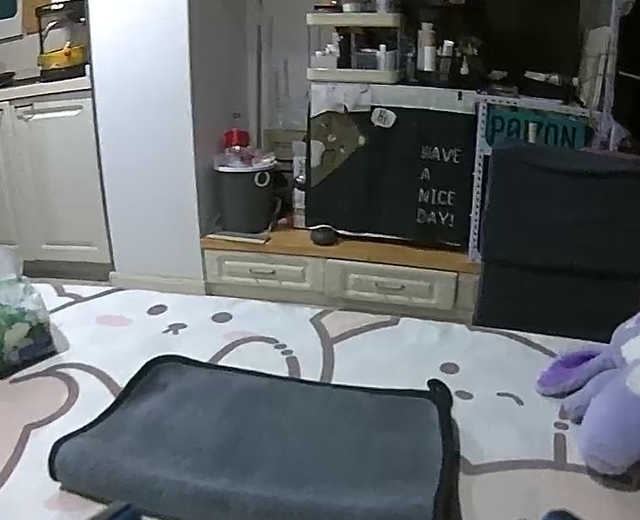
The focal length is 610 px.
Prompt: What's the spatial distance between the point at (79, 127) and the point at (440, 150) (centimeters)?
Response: 142.2 centimeters

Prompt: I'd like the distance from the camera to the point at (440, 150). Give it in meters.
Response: 2.100 meters

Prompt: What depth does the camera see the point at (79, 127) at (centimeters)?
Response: 234.1 centimeters

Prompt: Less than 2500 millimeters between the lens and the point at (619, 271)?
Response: yes

